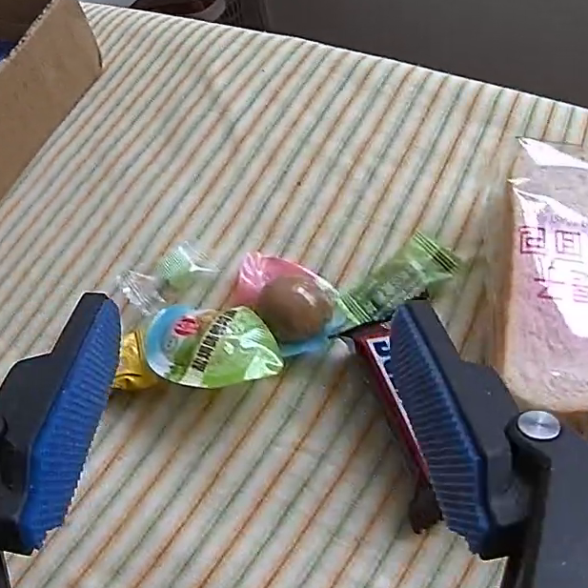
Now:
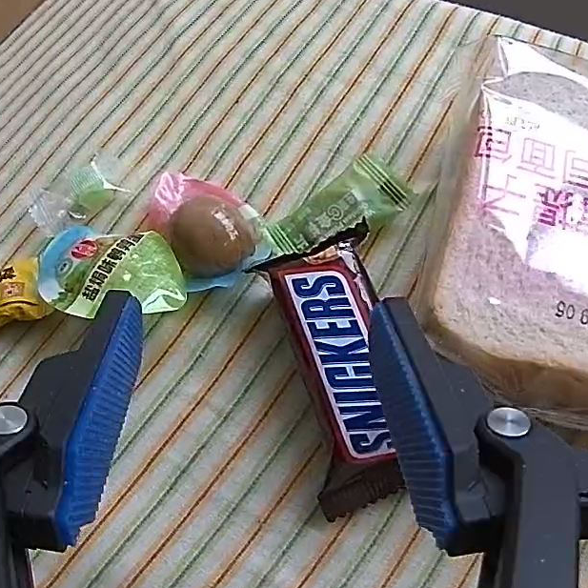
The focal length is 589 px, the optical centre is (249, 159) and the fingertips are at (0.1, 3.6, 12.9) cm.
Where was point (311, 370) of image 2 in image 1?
[395, 414]
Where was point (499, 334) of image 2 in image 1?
[557, 394]
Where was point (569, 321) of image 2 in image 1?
out of view
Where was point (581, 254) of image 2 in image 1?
out of view
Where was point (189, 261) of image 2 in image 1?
[281, 332]
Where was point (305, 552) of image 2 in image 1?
[396, 561]
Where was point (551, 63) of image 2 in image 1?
[564, 155]
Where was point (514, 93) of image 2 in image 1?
[539, 189]
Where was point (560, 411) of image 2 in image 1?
out of view
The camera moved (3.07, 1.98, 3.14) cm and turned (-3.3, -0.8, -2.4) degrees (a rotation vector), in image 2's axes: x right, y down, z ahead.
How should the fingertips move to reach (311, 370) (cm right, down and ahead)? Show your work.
Same point in image 1: (395, 414)
Lens distortion: too large to triangulate
Estimated depth ≈ 14.7 cm
Right of the camera ≈ 1.6 cm
Down from the camera ≈ 5.5 cm
From the fingertips = (right, down, depth) − fingertips = (1.6, 5.5, 14.7) − (0.1, 3.6, 12.9) = (1.5, 1.9, 1.8) cm
Between the fingers? no
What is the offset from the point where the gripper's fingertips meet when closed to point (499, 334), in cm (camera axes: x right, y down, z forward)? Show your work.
Same point in image 1: (557, 394)
Lens distortion: too large to triangulate
Estimated depth ≈ 12.5 cm
Right of the camera ≈ 5.9 cm
Down from the camera ≈ 4.1 cm
From the fingertips = (right, down, depth) − fingertips = (5.9, 4.1, 12.5) − (0.1, 3.6, 12.9) = (5.8, 0.5, -0.4) cm
Between the fingers? no
